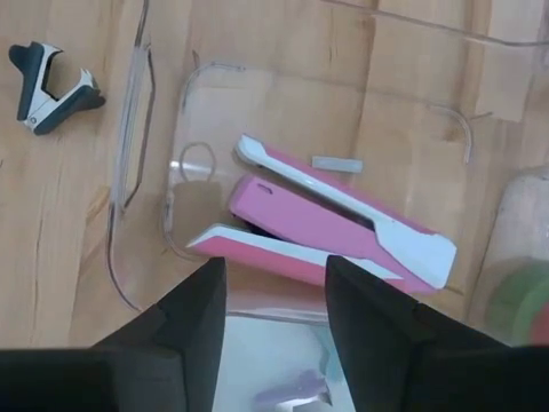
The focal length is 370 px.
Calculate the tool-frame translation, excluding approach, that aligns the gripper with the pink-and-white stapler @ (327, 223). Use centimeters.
4.4 centimeters right, then 4.0 centimeters down
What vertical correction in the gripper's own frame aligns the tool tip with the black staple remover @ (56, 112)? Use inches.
1.2 inches up
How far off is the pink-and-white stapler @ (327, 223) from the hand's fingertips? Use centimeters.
Roughly 14.2 centimeters
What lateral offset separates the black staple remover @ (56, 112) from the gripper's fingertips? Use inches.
5.3 inches left
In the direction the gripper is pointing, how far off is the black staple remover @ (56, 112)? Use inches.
Roughly 6.0 inches
